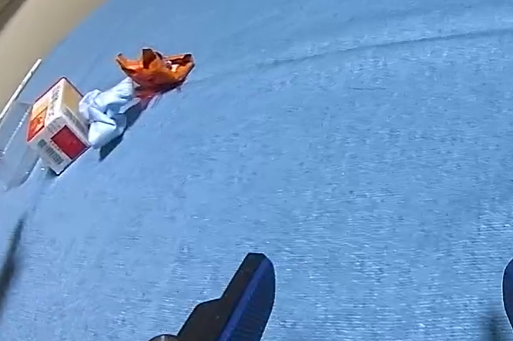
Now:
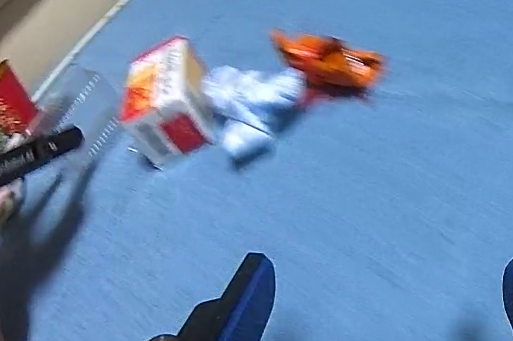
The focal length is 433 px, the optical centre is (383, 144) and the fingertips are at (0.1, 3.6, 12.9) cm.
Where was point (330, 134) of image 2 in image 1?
[156, 117]
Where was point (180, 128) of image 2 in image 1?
[65, 138]
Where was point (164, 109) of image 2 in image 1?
[50, 125]
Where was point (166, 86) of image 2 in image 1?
[52, 110]
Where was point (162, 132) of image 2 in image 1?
[54, 144]
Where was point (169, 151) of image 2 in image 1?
[62, 159]
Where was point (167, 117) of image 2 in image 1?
[54, 131]
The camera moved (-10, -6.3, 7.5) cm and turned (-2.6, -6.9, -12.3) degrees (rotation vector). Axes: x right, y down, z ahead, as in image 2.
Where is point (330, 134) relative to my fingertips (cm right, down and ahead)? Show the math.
Same point in image 1: (156, 117)
Lens distortion: too large to triangulate
Depth ≈ 25.0 cm
Right of the camera = (x − centre x) × depth ÷ focal length = (330 − 383) × 25.0 ÷ 433 = -3.1 cm
Down from the camera = (y − centre y) × depth ÷ focal length = (134 − 144) × 25.0 ÷ 433 = -0.6 cm
Offset = (right, down, depth) − fingertips = (-3.1, -0.6, 25.0) − (0.1, 3.6, 12.9) = (-3.2, -4.2, 12.1) cm
If I closed now, would that point be between the fingertips? no
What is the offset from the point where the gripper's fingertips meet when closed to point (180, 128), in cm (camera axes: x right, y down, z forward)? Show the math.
Same point in image 1: (65, 138)
Lens distortion: too large to triangulate
Depth ≈ 25.2 cm
Right of the camera ≈ -12.8 cm
Down from the camera ≈ -1.0 cm
Offset = (right, down, depth) − fingertips = (-12.8, -1.0, 25.2) − (0.1, 3.6, 12.9) = (-12.9, -4.6, 12.3) cm
If I closed now, would that point be between the fingertips? no
